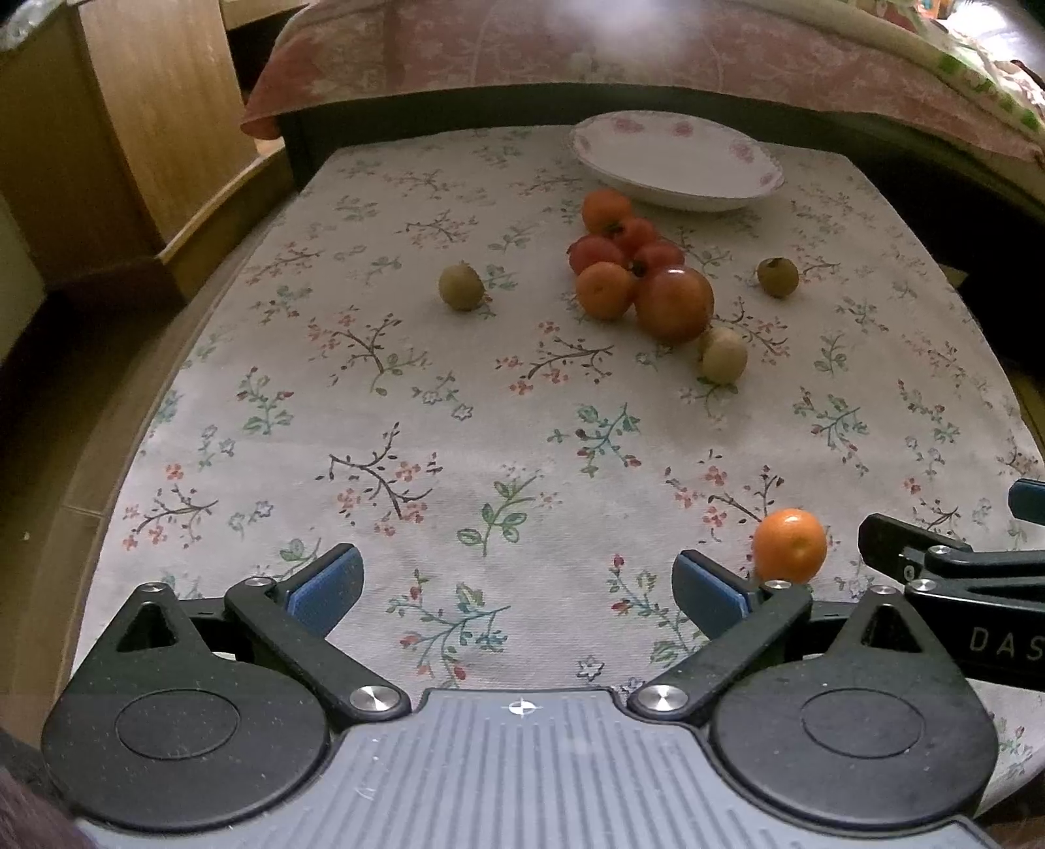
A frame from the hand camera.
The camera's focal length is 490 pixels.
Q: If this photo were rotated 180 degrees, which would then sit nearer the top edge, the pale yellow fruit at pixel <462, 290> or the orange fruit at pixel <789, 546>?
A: The orange fruit.
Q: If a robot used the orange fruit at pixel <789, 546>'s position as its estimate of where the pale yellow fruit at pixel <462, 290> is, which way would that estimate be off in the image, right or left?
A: Right.
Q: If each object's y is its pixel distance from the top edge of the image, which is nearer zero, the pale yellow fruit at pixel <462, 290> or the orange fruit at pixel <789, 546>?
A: The pale yellow fruit.
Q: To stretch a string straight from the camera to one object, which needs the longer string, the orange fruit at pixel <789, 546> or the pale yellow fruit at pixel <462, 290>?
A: The pale yellow fruit.
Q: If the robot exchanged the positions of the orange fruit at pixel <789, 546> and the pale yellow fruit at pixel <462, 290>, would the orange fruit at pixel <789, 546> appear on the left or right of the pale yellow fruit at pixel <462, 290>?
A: Left.
